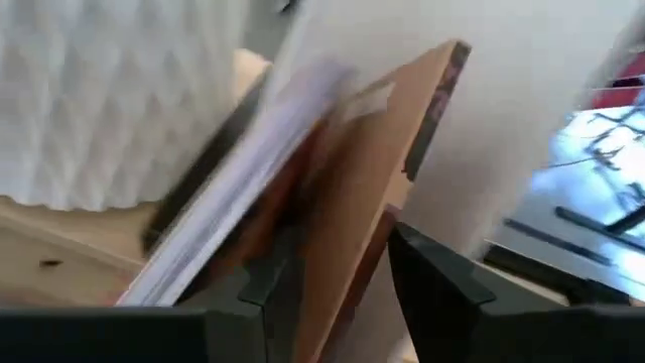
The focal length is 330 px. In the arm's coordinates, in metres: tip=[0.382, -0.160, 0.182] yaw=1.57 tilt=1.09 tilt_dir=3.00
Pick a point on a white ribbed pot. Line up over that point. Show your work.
White ribbed pot: pixel (117, 65)
Spot straight below the gripper: (353, 236)
Offset right in the image ~ -0.079 m
Offset up in the image ~ 0.029 m
Image right, in the arm's axes = (cos(yaw), sin(yaw)) = (cos(1.57), sin(1.57)) = (0.001, 1.000)
Image up, in the arm's axes = (-sin(yaw), cos(yaw)) = (-1.000, 0.001)
Move = offset right * image right + offset up * image up = -0.079 * (0.001, 1.000) + 0.029 * (-1.000, 0.001) = (-0.029, -0.079) m
Target = tip + move = (0.382, -0.160) + (-0.029, -0.079) = (0.353, -0.239) m
Length of the move = sqrt((-0.029)**2 + (-0.079)**2) = 0.084 m
Lined up already (within 0.02 m)? 0.084 >= 0.02, so no
